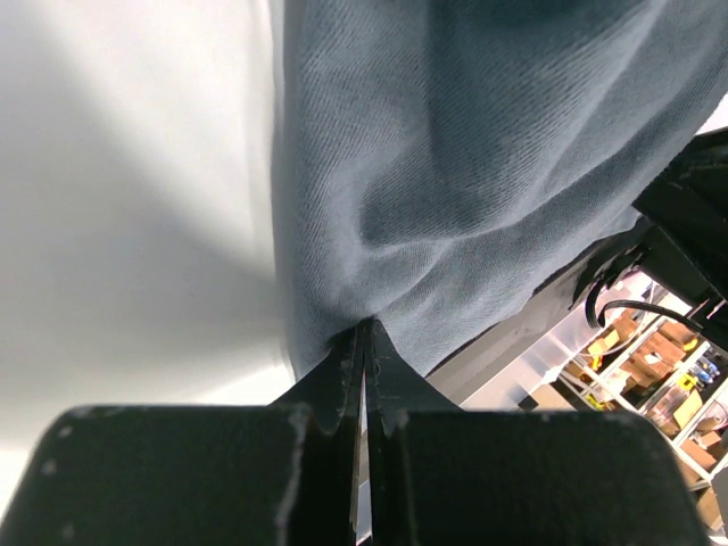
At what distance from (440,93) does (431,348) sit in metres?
0.120

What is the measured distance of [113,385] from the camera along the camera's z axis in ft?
0.333

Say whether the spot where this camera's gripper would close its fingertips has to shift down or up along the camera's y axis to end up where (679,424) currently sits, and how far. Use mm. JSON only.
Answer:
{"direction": "down", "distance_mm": 1246}

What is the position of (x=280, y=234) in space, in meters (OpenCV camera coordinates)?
(-0.020, -0.009, 0.103)

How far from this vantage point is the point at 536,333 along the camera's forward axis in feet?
1.242

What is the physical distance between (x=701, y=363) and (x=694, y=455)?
0.861 metres

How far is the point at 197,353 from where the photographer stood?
0.372ft

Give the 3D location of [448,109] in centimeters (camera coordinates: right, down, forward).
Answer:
(1.7, -3.4, 9.2)

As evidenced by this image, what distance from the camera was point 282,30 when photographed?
0.071 metres

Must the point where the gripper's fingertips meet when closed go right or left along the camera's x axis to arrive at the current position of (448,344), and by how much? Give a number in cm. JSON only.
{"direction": "right", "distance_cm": 3.8}

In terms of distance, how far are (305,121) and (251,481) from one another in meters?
0.066

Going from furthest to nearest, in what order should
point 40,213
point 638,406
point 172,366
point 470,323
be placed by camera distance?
point 638,406, point 470,323, point 172,366, point 40,213

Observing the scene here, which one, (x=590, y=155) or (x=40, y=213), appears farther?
(x=590, y=155)

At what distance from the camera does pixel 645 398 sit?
3.814 meters

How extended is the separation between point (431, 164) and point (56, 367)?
3.56 inches

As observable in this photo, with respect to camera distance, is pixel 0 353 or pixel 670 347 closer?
pixel 0 353

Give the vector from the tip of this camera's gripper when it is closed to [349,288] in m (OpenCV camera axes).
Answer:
(-0.003, -0.014, -0.029)

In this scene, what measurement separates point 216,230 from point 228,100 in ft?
0.090

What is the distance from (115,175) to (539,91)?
0.077 m

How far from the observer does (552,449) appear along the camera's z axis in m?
0.032

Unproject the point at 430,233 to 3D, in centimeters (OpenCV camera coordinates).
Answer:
(1.6, -1.0, 11.4)

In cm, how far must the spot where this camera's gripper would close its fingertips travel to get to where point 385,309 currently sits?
1.3

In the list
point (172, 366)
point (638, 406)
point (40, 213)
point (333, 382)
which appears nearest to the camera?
point (40, 213)

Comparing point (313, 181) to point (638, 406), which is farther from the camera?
point (638, 406)

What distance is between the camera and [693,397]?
12.341 feet

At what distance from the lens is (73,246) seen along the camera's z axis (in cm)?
7.4

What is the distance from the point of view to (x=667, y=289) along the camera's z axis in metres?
0.363
